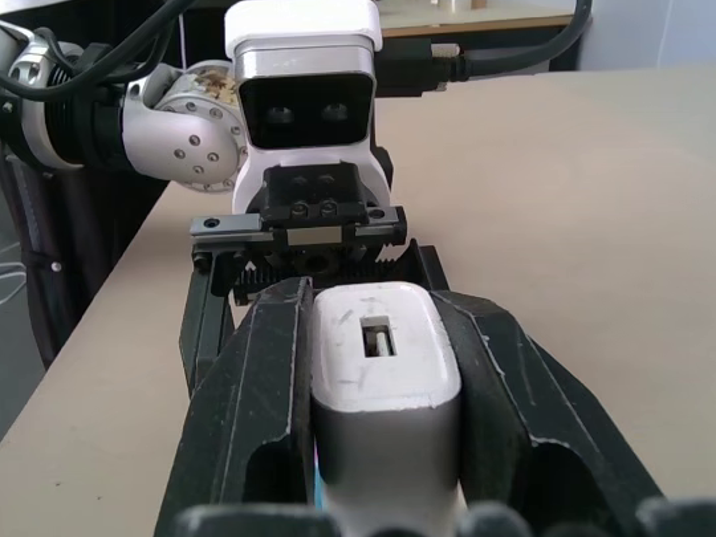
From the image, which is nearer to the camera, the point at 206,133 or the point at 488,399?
the point at 488,399

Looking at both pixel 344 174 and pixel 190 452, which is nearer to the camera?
pixel 190 452

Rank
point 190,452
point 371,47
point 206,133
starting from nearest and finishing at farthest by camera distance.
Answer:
point 190,452 → point 371,47 → point 206,133

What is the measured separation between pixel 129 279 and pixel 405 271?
186 mm

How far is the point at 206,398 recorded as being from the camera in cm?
6.4

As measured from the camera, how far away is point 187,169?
10.36 inches

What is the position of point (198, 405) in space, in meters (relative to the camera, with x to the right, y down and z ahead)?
(-0.019, 0.017, 0.063)

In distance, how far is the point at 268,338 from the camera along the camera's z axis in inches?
2.86

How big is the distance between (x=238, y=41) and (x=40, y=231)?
0.60 metres

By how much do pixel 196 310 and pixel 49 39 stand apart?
19.2 cm

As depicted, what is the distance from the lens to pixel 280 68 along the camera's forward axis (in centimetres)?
14.3

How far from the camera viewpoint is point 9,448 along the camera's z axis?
0.621ft

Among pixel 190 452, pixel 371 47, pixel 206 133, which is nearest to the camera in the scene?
pixel 190 452

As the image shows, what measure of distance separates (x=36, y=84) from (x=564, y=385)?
27.0 centimetres

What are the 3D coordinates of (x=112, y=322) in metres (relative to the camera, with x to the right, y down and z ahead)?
(-0.124, 0.028, 0.258)

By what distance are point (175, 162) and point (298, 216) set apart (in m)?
0.13

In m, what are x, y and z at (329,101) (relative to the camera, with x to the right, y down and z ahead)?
(-0.009, -0.050, 0.155)

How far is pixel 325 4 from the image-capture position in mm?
146

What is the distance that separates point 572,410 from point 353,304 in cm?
3.9

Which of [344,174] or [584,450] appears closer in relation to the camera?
[584,450]

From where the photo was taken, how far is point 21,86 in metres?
0.21

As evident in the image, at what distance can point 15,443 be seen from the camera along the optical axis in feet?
0.63

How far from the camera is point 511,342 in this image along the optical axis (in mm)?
73
